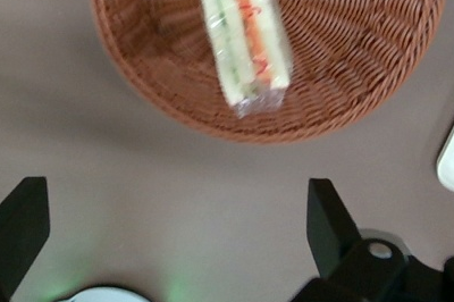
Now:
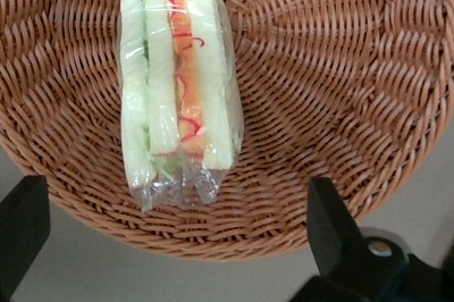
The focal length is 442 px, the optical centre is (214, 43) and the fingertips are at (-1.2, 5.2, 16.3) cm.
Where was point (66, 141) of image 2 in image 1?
[172, 79]
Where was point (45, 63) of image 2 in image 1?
[148, 29]
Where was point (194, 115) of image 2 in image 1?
[262, 58]
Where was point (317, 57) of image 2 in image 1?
out of view
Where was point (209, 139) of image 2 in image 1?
[273, 71]
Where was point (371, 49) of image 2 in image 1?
out of view
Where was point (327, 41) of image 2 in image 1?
out of view
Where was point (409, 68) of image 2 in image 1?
out of view
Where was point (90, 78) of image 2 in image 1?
[178, 36]
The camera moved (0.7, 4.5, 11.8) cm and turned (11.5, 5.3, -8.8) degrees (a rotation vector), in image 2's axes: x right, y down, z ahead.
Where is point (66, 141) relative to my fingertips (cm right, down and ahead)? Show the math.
Match in image 1: (172, 79)
Lens distortion: small
Without the rotation = (172, 79) rotated by (-11.5, -5.3, 8.8) degrees = (116, 161)
Parallax in x = 116 − 66 = 50 px
Pixels from centre = 116 − 214 = -98 px
Depth = (focal length × move right − pixels from centre × move ahead) / parallax = (442 × 0.7 − (-98) × 11.8) / 50 = (309.4 − (-1156.4)) / 50 = 1465.8 / 50 = 29.3 cm
Right of the camera = (x − centre x) × depth / focal length = (66 − 214) × 29.3 / 442 = -9.8 cm
Down from the camera = (y − centre y) × depth / focal length = (141 − 43) × 29.3 / 442 = 6.5 cm
Offset = (right, down, depth) − fingertips = (-9.8, 6.5, 29.3) − (-1.2, 5.2, 16.3) = (-8.6, 1.3, 13.0) cm
If I closed now, would that point be between the fingertips? no
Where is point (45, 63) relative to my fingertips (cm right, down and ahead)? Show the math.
Match in image 1: (148, 29)
Lens distortion: small
Without the rotation = (148, 29) rotated by (-11.5, -5.3, 8.8) degrees = (101, 105)
Parallax in x = 101 − 45 = 56 px
Pixels from centre = 101 − 214 = -113 px
Depth = (focal length × move right − pixels from centre × move ahead) / parallax = (442 × 0.7 − (-113) × 11.8) / 56 = (309.4 − (-1333.4)) / 56 = 1642.8 / 56 = 29.3 cm
Right of the camera = (x − centre x) × depth / focal length = (45 − 214) × 29.3 / 442 = -11.2 cm
Down from the camera = (y − centre y) × depth / focal length = (63 − 43) × 29.3 / 442 = 1.3 cm
Offset = (right, down, depth) − fingertips = (-11.2, 1.3, 29.3) − (-1.2, 5.2, 16.3) = (-10.0, -3.9, 13.0) cm
If I closed now, would that point be between the fingertips? no
